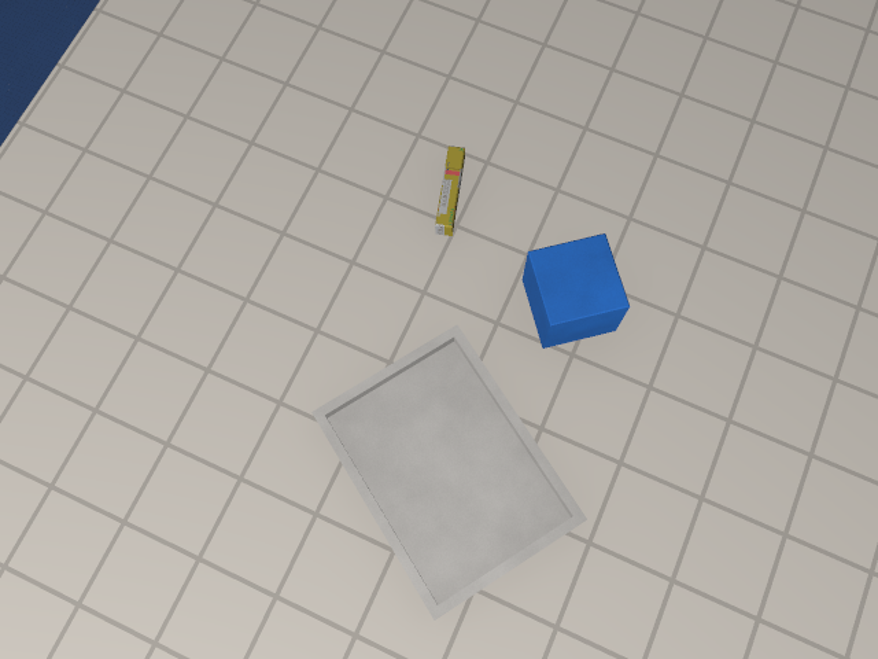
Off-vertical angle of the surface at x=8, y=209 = 90 deg
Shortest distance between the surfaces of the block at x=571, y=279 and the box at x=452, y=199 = 5 cm
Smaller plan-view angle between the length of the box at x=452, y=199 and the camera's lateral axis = 81 deg
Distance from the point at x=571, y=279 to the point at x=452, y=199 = 10 cm
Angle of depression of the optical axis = 72 deg
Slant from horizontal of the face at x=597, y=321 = 90 deg
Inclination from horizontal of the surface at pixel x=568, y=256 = 0 deg
